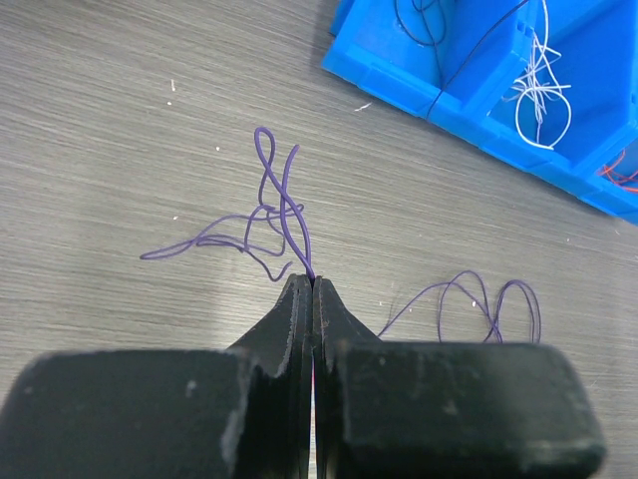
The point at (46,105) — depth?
Around 30.4cm.
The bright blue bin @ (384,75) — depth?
Around 35.8cm.
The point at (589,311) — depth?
Around 47.9cm.
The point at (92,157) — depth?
Around 31.0cm.
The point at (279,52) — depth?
Around 38.2cm.
